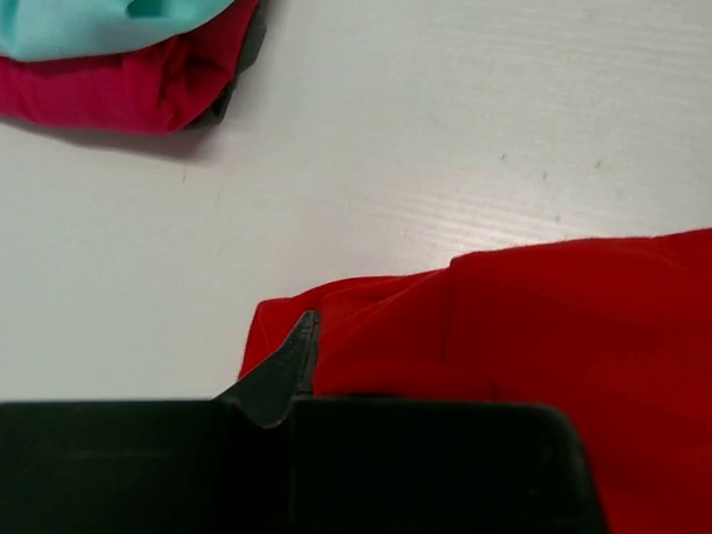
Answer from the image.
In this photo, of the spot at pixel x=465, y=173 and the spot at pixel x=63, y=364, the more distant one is the spot at pixel x=63, y=364.
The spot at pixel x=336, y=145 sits 22 centimetres from the camera.
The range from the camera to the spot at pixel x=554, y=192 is 19 centimetres.
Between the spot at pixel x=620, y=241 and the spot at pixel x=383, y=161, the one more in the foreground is the spot at pixel x=620, y=241.
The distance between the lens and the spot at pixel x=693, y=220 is 18 centimetres.
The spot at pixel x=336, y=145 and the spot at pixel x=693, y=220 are 15 centimetres apart.
